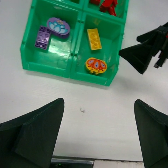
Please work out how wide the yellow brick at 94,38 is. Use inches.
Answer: 1.4
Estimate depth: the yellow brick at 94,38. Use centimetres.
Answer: 40.7
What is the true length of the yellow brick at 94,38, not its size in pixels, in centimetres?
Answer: 6.4
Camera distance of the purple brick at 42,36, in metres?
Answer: 0.374
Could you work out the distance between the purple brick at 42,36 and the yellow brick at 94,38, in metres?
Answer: 0.145
